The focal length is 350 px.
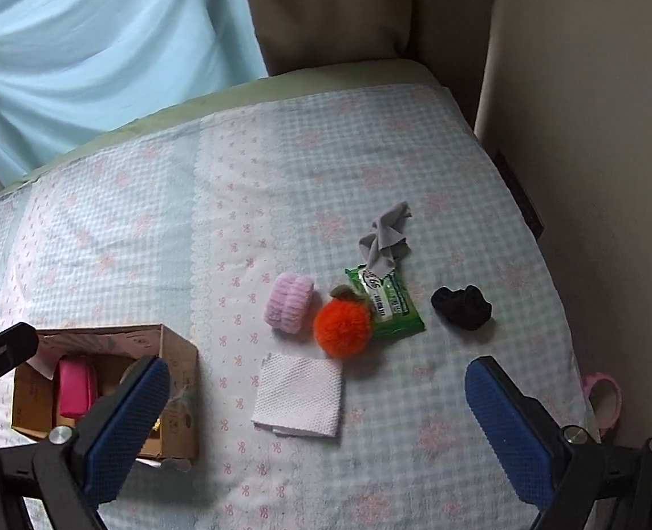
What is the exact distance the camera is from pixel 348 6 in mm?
622

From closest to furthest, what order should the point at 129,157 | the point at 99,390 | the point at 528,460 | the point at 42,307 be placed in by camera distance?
the point at 528,460, the point at 99,390, the point at 42,307, the point at 129,157

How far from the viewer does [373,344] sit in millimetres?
452

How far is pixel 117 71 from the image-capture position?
0.835 m

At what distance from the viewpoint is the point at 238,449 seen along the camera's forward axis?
0.409m

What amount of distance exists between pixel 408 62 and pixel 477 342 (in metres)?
0.688

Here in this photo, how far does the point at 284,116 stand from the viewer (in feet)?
2.236

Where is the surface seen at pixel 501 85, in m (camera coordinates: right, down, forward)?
(0.430, -0.433, 0.695)

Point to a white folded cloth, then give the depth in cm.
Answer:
(300, 396), 43.1 cm

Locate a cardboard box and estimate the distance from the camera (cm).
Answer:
(181, 355), 43.3 cm

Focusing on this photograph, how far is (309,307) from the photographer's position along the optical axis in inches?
19.33

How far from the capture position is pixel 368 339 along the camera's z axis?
422mm

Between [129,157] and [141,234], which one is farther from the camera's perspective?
[129,157]

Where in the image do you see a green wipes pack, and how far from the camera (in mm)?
[389,301], 445 mm

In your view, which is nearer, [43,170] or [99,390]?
[99,390]

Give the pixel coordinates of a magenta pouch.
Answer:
(73, 387)

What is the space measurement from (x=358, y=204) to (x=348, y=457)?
0.377 m

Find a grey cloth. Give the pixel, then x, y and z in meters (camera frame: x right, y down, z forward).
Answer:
(386, 235), at (0.084, -0.040, 0.483)

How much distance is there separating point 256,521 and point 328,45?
94.4cm

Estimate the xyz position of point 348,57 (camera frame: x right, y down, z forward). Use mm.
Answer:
(60, -517, 767)

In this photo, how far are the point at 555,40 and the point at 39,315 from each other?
3.799 feet

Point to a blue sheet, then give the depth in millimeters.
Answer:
[86,41], 711 millimeters

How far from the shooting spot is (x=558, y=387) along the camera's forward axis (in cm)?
37.6
